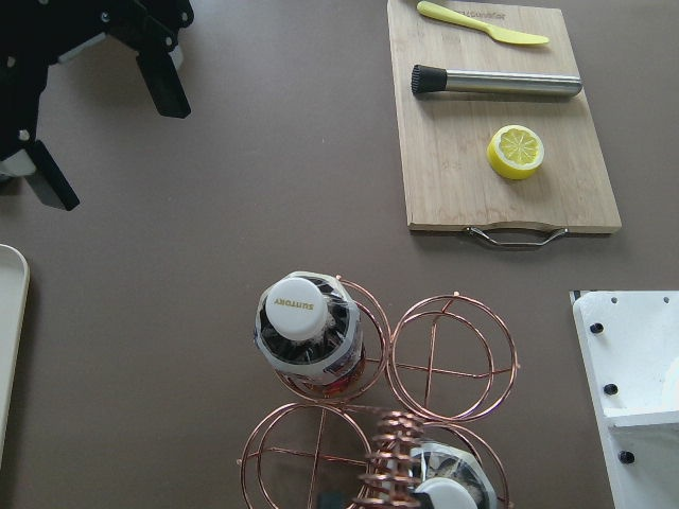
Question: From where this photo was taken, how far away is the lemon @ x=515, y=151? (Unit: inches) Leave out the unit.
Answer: 21.5

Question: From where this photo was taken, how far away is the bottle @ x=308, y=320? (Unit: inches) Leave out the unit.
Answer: 11.6

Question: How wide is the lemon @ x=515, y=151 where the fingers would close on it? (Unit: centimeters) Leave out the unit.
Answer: 5.9

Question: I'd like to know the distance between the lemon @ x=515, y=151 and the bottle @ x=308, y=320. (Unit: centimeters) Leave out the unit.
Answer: 36.4

